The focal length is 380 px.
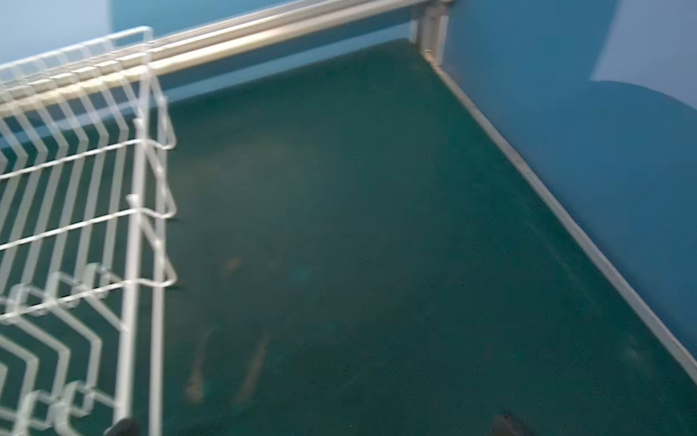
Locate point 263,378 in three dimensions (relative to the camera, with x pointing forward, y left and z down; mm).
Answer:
(287, 67, 116)

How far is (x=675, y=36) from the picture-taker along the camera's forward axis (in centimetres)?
28.3

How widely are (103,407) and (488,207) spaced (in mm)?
367

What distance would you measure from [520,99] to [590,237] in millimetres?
150

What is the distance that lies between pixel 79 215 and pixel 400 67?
1.402ft

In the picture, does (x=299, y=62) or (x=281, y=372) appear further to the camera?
(x=299, y=62)

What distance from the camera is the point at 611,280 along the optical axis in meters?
0.329

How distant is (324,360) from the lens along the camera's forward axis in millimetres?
294

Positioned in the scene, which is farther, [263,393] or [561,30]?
[561,30]

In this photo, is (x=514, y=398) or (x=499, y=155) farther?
(x=499, y=155)

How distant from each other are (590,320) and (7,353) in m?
0.478

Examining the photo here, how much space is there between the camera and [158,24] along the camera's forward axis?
17.52 inches

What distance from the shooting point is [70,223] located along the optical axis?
1.224 feet

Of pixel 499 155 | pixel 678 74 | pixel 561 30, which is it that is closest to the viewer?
pixel 678 74

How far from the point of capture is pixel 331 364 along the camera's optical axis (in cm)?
29.2

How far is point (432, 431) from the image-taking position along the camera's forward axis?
0.871 feet

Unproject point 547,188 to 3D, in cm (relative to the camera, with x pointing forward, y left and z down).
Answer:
(41.3, -20.1, -2.8)

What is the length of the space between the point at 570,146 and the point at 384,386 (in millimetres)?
272

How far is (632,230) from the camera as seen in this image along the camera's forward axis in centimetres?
34.1

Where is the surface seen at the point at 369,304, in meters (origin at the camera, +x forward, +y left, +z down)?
(0.321, -0.015, 0.068)

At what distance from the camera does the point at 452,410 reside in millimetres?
273

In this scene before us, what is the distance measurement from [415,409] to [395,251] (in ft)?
0.410

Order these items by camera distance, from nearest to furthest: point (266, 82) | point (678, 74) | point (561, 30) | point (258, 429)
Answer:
point (258, 429) → point (678, 74) → point (561, 30) → point (266, 82)
